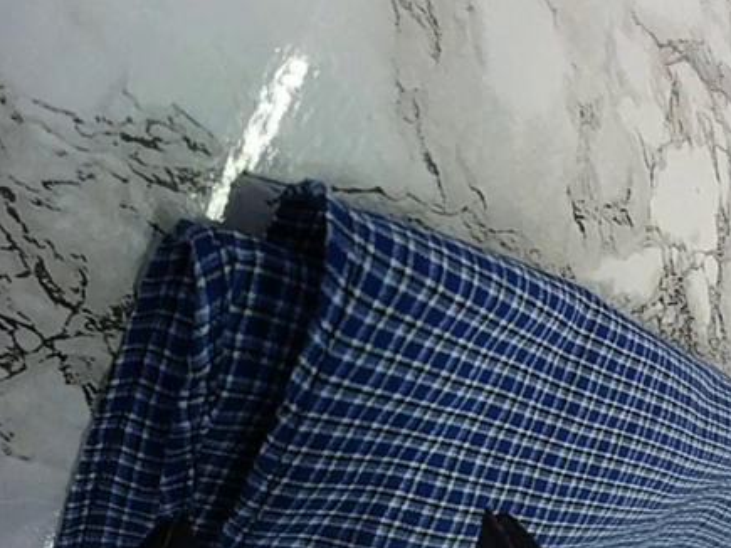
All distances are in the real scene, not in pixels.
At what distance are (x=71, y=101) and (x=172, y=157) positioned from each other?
22 millimetres

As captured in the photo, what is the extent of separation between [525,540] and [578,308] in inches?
2.58

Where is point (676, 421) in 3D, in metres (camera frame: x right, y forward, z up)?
(0.099, 0.158, -0.047)

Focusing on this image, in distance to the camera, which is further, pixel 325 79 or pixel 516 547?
pixel 325 79

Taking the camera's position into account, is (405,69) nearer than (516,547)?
No

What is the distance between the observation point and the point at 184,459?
0.098 metres

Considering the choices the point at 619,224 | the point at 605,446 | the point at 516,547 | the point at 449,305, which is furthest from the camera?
the point at 619,224

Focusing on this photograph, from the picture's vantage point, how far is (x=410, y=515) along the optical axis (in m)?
0.115

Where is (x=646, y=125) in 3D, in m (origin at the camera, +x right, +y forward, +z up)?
(0.092, 0.165, 0.047)

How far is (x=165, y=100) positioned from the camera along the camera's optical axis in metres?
0.096

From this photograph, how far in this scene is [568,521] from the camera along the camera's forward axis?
14.3cm

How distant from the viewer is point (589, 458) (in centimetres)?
14.1

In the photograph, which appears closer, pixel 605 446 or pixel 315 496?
pixel 315 496

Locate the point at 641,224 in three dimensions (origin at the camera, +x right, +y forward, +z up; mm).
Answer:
(91, 172, 16)

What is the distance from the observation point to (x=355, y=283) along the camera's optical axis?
89mm

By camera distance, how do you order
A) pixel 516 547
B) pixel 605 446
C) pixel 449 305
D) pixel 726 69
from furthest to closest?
pixel 726 69
pixel 605 446
pixel 449 305
pixel 516 547

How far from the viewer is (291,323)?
0.313 feet

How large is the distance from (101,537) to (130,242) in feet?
0.207

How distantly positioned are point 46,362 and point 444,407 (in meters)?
0.079

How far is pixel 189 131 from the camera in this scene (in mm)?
100

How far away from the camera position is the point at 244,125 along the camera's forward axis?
10.4 cm

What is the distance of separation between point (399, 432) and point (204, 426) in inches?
1.50

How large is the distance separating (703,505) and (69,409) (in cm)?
23.9
